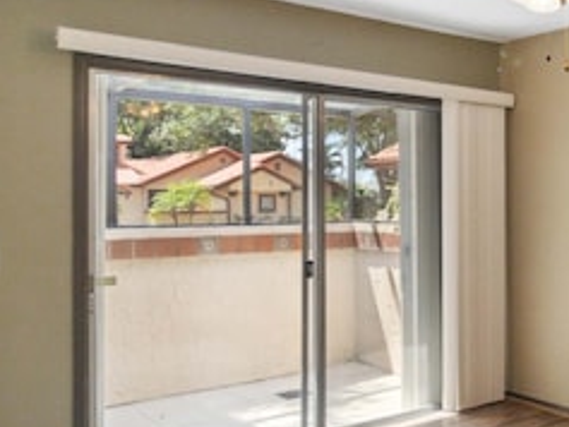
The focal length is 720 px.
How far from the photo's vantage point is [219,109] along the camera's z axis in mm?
3957

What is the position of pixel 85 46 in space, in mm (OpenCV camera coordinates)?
(-834, -743, 3497)

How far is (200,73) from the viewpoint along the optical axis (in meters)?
3.82

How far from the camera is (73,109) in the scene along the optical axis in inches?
141

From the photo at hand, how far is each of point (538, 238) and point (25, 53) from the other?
3.09 m

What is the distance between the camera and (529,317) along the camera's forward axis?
466 centimetres

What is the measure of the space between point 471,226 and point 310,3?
170cm

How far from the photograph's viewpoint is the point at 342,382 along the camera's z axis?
4.38 meters

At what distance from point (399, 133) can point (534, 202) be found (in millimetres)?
1027

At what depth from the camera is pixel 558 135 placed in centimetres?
440

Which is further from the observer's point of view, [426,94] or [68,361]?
[426,94]

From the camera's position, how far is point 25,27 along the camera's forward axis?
3.50 metres

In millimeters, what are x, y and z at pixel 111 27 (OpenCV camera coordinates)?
(-761, -874, 3662)

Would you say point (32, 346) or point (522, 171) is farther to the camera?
point (522, 171)

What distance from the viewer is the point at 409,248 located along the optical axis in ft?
15.0

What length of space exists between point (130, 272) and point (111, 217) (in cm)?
29

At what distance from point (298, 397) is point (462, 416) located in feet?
3.56

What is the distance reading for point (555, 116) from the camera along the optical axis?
4.41 meters

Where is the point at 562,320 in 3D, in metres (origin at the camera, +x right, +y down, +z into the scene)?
(1.79, 0.69, 4.40)

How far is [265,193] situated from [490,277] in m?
1.65

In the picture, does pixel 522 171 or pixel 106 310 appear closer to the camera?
pixel 106 310
